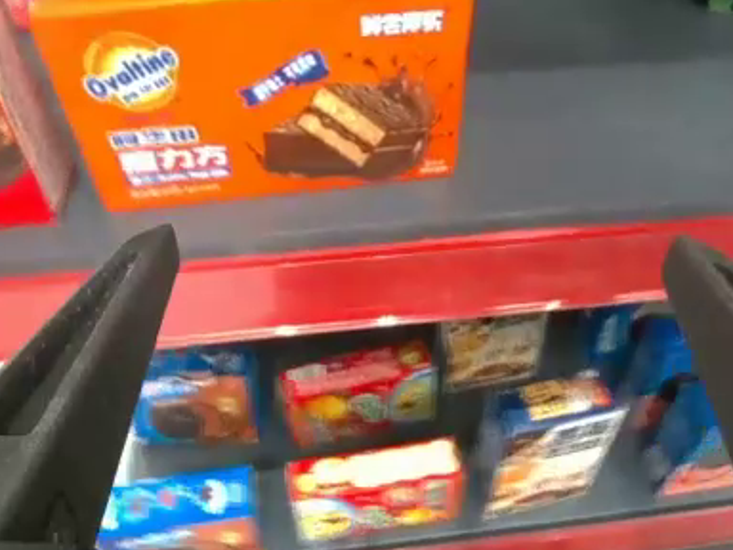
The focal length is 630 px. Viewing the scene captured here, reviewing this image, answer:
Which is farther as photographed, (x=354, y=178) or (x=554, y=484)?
(x=554, y=484)

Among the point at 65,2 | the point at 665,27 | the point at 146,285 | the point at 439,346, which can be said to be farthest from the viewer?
the point at 439,346

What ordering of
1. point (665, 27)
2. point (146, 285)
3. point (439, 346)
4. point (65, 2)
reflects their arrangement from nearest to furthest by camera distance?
point (146, 285), point (65, 2), point (665, 27), point (439, 346)

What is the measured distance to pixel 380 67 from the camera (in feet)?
0.860

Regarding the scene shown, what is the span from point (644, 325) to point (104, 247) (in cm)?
53.1

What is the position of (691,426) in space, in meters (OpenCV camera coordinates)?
(0.286, 0.133, 0.549)

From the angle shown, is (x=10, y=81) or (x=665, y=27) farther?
(x=665, y=27)

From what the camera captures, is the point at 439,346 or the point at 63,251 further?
the point at 439,346

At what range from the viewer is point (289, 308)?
28.5 cm

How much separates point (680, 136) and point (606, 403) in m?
0.250

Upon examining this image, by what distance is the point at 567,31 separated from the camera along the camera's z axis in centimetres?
42.8

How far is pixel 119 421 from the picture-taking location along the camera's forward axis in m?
0.098

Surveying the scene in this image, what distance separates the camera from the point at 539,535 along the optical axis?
58.6 cm

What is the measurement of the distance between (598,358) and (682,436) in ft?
0.412

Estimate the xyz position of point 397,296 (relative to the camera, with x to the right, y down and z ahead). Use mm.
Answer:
(15, 10, 289)

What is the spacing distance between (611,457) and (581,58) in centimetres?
40.0

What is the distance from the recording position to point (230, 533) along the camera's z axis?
1.746 feet

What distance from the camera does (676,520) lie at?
59.3 cm

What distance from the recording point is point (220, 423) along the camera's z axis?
2.048 ft

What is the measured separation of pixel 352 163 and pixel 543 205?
0.092 meters

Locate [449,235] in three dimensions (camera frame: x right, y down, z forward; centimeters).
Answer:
(3.9, -1.8, 29.0)

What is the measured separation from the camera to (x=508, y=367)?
67.6cm

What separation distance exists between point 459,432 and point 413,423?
0.049 m
